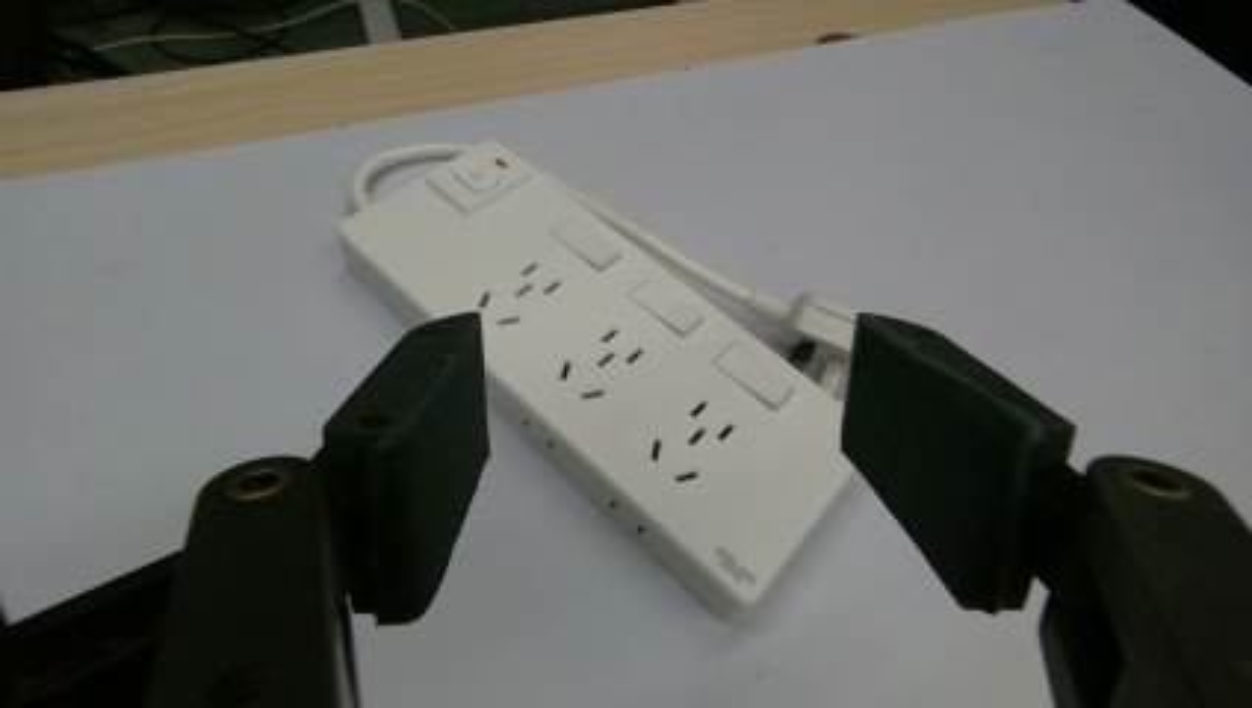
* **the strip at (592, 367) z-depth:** 24.0 cm
